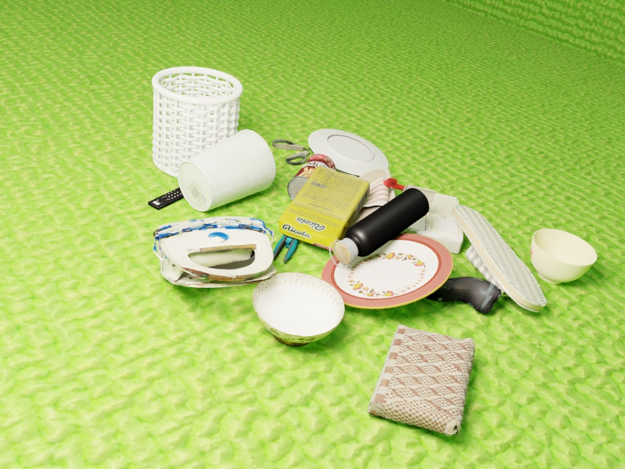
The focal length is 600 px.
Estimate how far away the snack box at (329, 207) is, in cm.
115.4
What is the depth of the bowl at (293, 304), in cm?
92.6
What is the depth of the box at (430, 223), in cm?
123.7
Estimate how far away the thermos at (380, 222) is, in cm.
109.5
